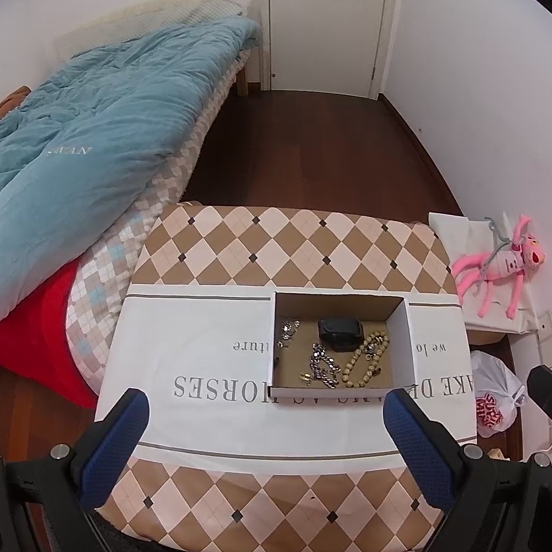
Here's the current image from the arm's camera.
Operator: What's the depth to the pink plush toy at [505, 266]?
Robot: I'd estimate 0.655 metres.
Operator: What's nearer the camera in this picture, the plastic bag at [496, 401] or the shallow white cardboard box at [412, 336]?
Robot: Pretty sure it's the shallow white cardboard box.
